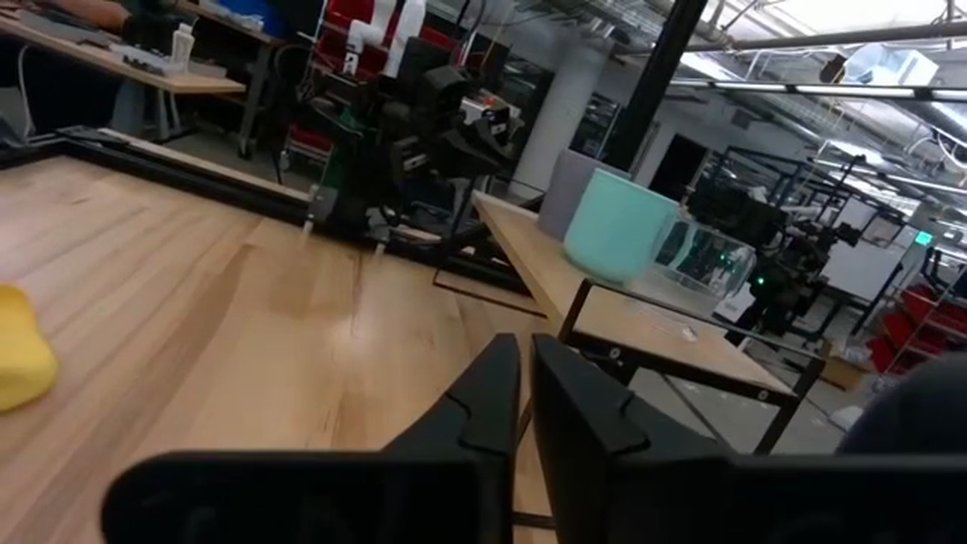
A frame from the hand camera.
lens-to-blue mug seen at column 620, row 227 distance ... 46.1 cm
the blue mug seen at column 620, row 227 left-right offset from the gripper axis ... 11.4 cm to the right
